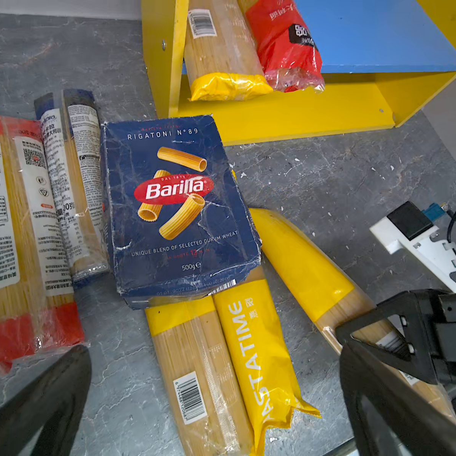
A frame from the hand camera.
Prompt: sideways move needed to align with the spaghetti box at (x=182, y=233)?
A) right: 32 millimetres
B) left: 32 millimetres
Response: B) left: 32 millimetres

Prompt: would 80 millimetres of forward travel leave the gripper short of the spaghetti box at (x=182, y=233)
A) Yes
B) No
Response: A) Yes

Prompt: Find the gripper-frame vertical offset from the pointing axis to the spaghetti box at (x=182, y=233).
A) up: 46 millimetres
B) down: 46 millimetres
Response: B) down: 46 millimetres

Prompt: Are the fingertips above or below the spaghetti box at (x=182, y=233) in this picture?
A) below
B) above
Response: A) below

